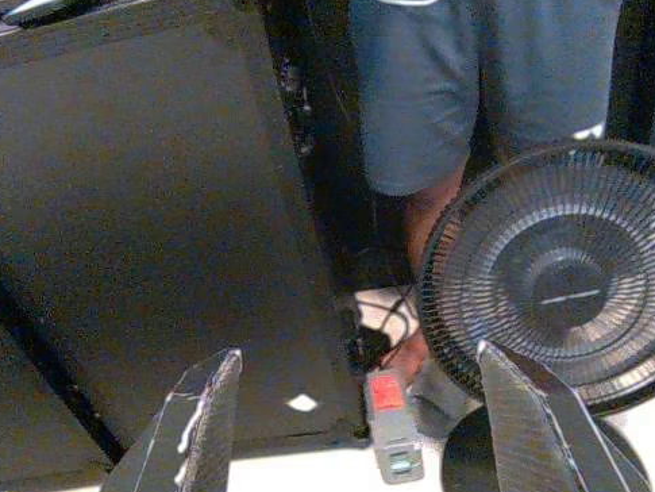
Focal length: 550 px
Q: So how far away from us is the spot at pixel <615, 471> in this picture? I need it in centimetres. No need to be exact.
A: 7
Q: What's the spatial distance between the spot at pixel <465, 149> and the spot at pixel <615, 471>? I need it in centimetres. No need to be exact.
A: 83
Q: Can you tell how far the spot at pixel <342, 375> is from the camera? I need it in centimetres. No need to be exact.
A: 85
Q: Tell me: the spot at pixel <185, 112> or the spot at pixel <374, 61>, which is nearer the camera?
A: spot at pixel <185, 112>
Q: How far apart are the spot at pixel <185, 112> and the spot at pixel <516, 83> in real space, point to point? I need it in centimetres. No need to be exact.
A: 44
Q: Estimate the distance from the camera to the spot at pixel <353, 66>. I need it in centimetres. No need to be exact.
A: 83
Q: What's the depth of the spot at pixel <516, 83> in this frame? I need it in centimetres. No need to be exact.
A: 76
